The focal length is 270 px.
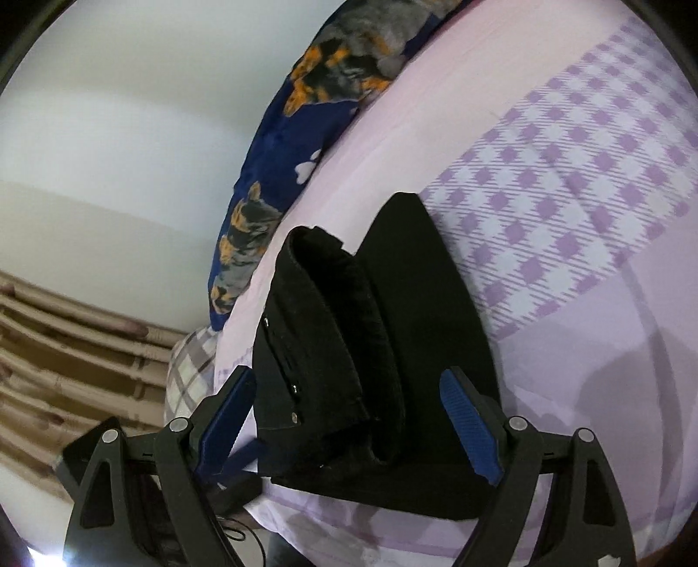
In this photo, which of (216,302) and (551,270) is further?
(216,302)

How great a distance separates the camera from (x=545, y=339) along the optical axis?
0.346 feet

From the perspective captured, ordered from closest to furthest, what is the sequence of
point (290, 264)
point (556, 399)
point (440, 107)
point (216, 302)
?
point (556, 399)
point (290, 264)
point (440, 107)
point (216, 302)

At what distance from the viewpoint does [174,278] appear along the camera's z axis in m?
0.816

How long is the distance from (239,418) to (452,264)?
0.131 meters

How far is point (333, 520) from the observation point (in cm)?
18.6

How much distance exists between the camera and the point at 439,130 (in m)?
0.203

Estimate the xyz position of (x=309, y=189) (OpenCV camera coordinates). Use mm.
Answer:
(-65, -185, 435)

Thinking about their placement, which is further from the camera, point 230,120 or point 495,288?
point 230,120

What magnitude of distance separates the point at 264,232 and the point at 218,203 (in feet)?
0.703

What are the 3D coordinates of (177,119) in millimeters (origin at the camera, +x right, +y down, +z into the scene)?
(-361, -378, 396)

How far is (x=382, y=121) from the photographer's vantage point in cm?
29.2

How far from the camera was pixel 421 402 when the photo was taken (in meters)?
0.143

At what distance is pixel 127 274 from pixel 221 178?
59.1cm

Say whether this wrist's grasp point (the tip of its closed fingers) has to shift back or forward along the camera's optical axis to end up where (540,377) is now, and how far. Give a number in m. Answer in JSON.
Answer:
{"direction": "back", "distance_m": 0.027}

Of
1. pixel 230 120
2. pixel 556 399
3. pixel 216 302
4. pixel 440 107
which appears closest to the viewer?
pixel 556 399

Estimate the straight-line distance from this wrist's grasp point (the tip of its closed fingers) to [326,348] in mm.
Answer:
39

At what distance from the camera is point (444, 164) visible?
0.190m

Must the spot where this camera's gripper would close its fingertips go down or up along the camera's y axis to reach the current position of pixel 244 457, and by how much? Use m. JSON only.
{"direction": "down", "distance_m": 0.075}

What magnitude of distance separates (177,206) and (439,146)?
0.667 meters

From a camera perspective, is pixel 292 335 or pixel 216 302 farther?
pixel 216 302

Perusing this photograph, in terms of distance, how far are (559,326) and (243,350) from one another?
0.541 metres

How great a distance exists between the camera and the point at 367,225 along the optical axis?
26.2 centimetres

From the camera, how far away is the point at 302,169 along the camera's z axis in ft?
1.346

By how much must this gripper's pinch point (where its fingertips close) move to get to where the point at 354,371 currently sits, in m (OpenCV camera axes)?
(0.003, 0.007, 0.023)

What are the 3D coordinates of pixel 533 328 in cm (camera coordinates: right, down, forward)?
(9.4, 1.6, 11.3)

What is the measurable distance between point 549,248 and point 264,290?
471 millimetres
